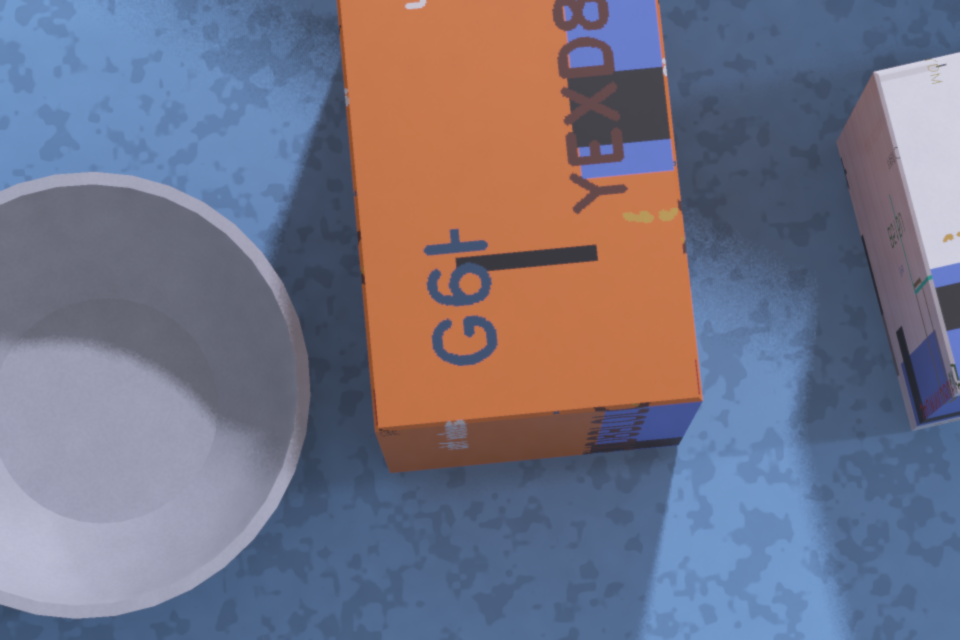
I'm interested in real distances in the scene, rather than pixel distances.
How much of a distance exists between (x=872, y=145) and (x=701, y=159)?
0.058 m

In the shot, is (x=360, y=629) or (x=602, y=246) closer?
(x=602, y=246)

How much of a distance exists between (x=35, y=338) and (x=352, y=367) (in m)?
0.078

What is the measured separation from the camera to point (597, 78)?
57.8cm

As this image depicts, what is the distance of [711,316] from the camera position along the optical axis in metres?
0.650

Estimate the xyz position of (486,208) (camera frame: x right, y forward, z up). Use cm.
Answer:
(0.1, 57.3, 2.4)

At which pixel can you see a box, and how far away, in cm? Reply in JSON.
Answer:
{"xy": [518, 229], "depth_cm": 57.2}

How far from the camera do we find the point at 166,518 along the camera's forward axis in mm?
636

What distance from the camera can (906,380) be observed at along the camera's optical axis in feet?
2.085

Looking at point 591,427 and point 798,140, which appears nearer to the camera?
point 591,427

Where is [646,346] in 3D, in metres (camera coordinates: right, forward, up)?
(0.036, 0.568, -0.006)

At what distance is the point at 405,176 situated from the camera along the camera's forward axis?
1.885 ft

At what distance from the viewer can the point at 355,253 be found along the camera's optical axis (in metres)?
0.653

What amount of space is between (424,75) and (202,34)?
104 mm

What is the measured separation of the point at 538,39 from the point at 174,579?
15.1cm

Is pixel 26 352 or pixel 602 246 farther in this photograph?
pixel 26 352

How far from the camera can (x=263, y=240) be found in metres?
0.654

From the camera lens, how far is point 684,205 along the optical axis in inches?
25.78
